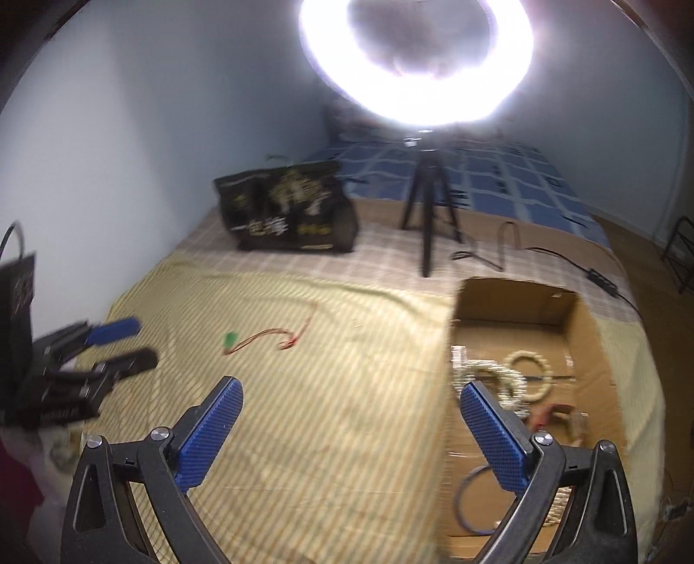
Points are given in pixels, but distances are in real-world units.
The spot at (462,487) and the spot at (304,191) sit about 16 inches from each other.
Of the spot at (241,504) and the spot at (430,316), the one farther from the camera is the spot at (430,316).
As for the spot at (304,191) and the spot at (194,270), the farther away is the spot at (194,270).
